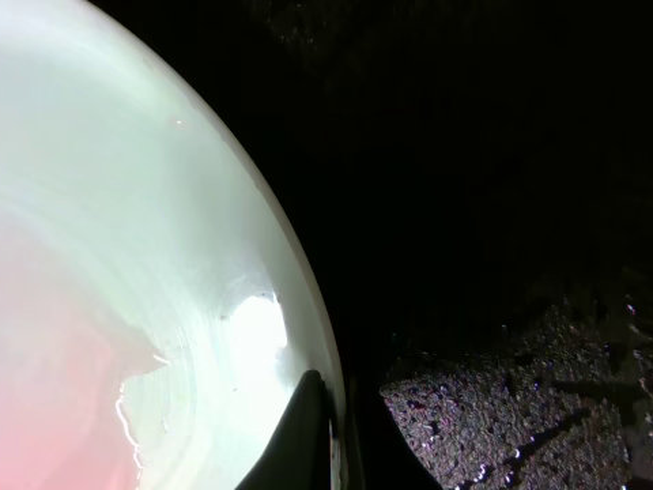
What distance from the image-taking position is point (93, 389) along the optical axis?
12.0 cm

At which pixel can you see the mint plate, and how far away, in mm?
[97,272], 110 mm

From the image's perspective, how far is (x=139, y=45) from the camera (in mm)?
95

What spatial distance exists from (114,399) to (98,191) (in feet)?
0.188

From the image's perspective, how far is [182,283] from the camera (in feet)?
0.351

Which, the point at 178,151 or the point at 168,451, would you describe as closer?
the point at 178,151

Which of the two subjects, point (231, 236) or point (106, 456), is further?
point (106, 456)

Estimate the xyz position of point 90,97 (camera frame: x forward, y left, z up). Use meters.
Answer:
(0.099, 0.053, 0.033)

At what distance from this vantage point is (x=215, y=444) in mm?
118

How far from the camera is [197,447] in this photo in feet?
0.392

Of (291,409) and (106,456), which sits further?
(106,456)

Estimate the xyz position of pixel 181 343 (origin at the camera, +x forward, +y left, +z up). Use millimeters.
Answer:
(112, 37, -25)

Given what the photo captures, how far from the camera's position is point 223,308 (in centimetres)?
10.6

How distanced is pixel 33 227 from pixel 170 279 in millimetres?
38

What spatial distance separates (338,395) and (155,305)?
51 millimetres

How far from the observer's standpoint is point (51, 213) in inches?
4.25

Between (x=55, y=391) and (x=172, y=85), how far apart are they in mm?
90

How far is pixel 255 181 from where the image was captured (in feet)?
0.324
